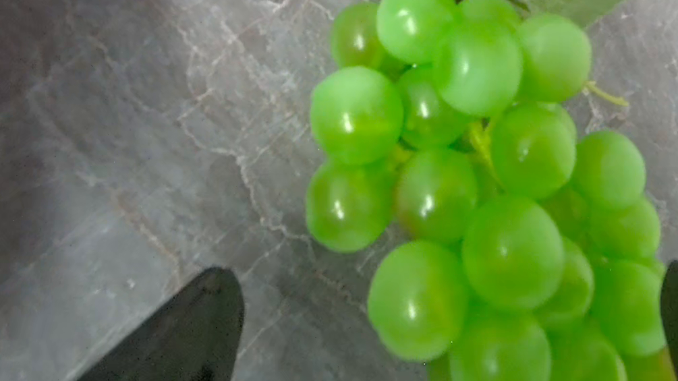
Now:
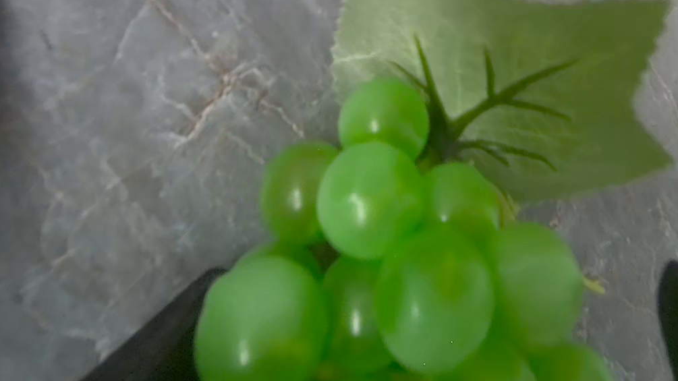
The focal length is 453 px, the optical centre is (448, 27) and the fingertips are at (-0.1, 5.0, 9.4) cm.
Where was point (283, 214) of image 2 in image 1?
[352, 51]
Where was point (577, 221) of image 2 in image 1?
[603, 74]
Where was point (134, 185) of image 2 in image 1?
[247, 41]
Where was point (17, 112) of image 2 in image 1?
out of view
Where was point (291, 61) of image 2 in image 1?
out of view
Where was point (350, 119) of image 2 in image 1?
out of view
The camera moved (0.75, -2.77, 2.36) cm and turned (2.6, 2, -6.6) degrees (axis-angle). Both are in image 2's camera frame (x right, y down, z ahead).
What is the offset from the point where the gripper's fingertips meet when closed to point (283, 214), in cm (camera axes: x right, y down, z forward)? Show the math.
In image 1: (352, 51)
Lens distortion: small
Without the rotation = (352, 51) rotated by (-2.6, -2, 6.6) degrees = (332, 60)
Parallax in y = 60 - 214 = -154 px
Pixels from centre = 60 - 27 = 33 px
Depth = (focal length * move down - pixels from centre * move ahead) / parallax = (453 * (-2.77) - 33 * 2.36) / (-154) = (-1254.81 - 77.88) / (-154) = -1332.69 / (-154) = 8.7 cm
Right of the camera: about -3.2 cm
Down from the camera: about 3.3 cm
Offset = (right, down, depth) - fingertips = (-3.2, 3.3, 8.7) - (-0.1, 5.0, 9.4) = (-3.1, -1.7, -0.7) cm
Between the fingers? no
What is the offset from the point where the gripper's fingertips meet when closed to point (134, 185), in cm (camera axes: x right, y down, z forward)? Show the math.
In image 1: (247, 41)
Lens distortion: small
Without the rotation = (247, 41) rotated by (-2.6, -2, 6.6) degrees = (226, 37)
Parallax in y = 37 - 185 = -148 px
Pixels from centre = 37 - 27 = 10 px
Depth = (focal length * move down - pixels from centre * move ahead) / parallax = (453 * (-2.77) - 10 * 2.36) / (-148) = (-1254.81 - 23.6) / (-148) = -1278.41 / (-148) = 8.6 cm
Right of the camera: about -5.9 cm
Down from the camera: about 2.8 cm
Offset = (right, down, depth) - fingertips = (-5.9, 2.8, 8.6) - (-0.1, 5.0, 9.4) = (-5.8, -2.2, -0.8) cm
Between the fingers? no
